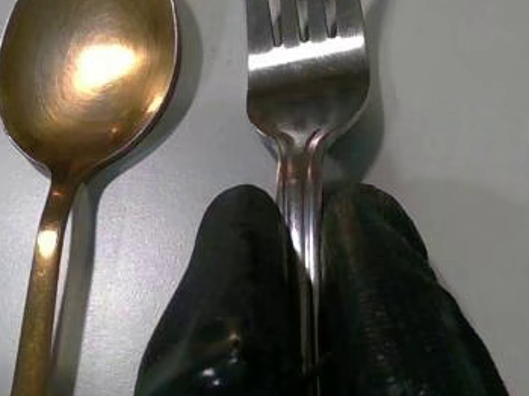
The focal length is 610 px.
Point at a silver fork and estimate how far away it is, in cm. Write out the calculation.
Location: (306, 71)
Edges: (248, 116), (359, 112)
Apparent size = √((359 - 248)² + (116 - 112)²) = 111 px
Actual size ≈ 1.9 cm
Distance = focal length × actual size / apparent size = 610 × 1.9 / 111 = 10.4 cm
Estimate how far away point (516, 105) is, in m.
0.113
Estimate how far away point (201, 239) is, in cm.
8.5
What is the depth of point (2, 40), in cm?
13.1
